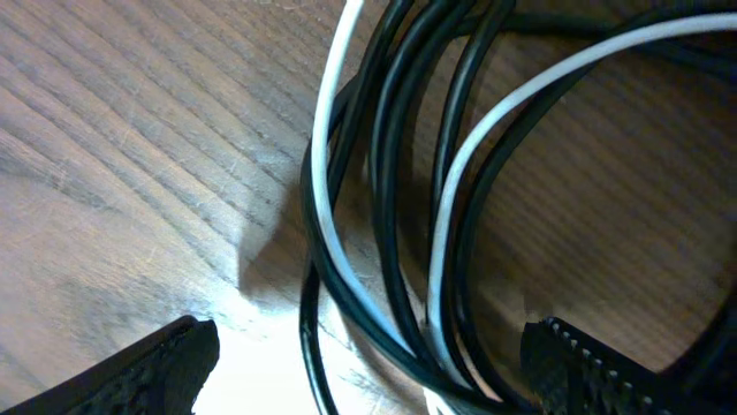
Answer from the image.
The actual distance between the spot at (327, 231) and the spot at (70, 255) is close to 8.5 centimeters.
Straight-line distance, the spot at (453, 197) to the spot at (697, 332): 8.3 centimeters.
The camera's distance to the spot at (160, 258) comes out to 11.3 centimeters.
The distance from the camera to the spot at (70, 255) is 11.4 centimeters.
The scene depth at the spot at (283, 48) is 9.8 centimeters.
